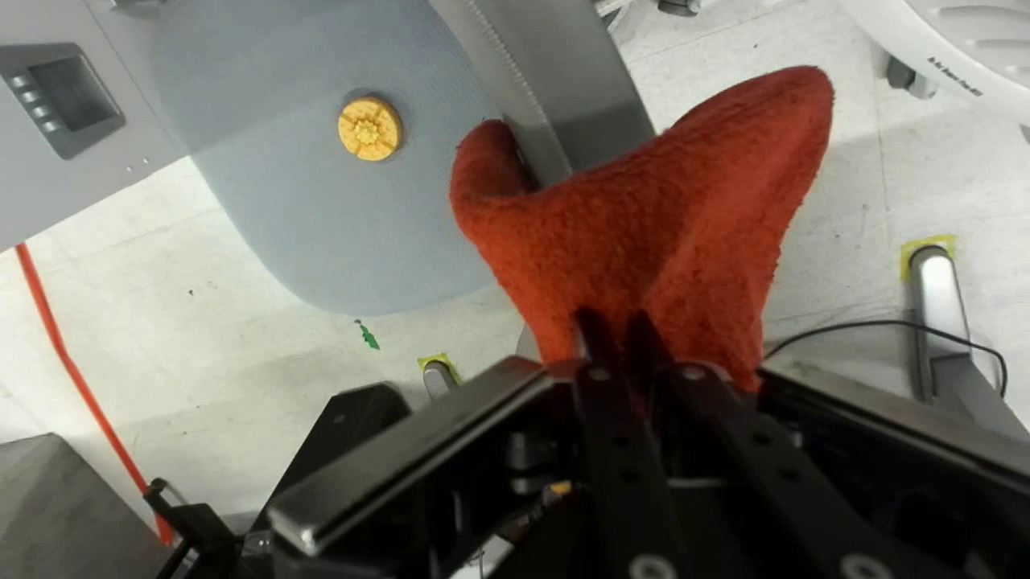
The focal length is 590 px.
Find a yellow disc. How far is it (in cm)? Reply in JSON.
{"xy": [370, 121], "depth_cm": 68.7}
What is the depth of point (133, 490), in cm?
200.4
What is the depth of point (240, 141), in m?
0.752
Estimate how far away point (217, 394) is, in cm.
169.4
